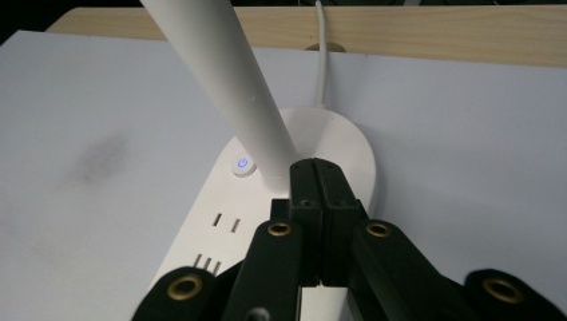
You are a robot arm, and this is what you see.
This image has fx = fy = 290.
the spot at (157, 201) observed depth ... 22.2 centimeters
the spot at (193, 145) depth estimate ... 24.1 centimeters
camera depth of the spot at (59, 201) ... 25.4 centimeters
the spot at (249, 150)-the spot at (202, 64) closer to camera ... the spot at (202, 64)
